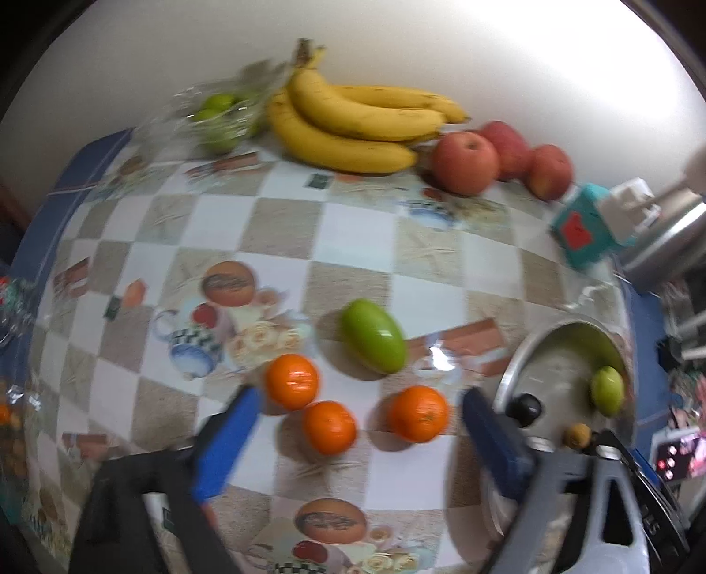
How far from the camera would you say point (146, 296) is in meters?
0.190

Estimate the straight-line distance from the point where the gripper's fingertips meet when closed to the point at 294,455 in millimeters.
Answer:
87

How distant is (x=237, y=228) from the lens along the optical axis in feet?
0.714

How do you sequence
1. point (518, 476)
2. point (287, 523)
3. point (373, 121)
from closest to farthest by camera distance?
point (518, 476) < point (287, 523) < point (373, 121)

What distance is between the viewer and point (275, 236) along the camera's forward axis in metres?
0.218

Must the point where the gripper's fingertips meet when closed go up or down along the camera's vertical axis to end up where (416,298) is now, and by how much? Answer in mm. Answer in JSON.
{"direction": "up", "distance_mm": 45}

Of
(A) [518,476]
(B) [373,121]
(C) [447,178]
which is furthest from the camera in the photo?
(C) [447,178]

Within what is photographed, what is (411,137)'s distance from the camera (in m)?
0.223

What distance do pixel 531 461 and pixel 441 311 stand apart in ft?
0.512

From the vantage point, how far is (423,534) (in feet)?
0.494

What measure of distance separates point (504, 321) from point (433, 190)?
14.9cm

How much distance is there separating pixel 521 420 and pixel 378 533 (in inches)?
5.49

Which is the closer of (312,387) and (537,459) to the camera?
(537,459)

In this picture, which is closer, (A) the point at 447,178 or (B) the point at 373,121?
(B) the point at 373,121

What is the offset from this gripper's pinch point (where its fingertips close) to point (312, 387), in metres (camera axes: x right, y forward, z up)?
(-0.027, 0.030, -0.012)

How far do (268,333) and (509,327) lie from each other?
201 mm

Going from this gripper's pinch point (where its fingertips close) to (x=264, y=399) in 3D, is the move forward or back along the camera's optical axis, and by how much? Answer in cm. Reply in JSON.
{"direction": "forward", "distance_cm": 4.7}

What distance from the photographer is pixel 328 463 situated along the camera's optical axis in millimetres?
167

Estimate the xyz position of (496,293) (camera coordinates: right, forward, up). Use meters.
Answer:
(0.125, 0.222, 0.015)

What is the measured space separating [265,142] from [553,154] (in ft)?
1.180

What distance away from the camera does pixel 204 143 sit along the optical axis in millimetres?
227

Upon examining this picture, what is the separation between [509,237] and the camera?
24.6 centimetres

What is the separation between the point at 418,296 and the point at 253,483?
0.191 meters

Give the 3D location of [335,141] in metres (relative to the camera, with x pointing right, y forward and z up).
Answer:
(-0.021, 0.226, 0.165)

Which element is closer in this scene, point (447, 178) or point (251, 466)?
point (251, 466)

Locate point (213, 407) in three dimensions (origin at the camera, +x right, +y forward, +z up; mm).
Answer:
(-106, 171, -71)

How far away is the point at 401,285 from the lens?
21.4 centimetres
